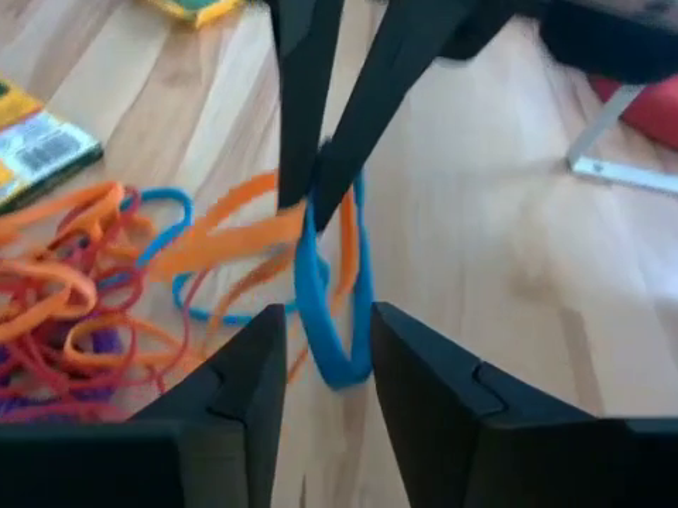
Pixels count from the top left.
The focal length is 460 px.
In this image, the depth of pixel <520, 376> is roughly 21.8 centimeters.
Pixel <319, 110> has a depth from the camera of 10.1 centimeters.
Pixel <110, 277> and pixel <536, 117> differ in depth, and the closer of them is pixel <110, 277>.
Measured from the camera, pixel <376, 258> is 23.7 centimeters away.
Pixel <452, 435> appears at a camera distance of 6.9 centimeters.
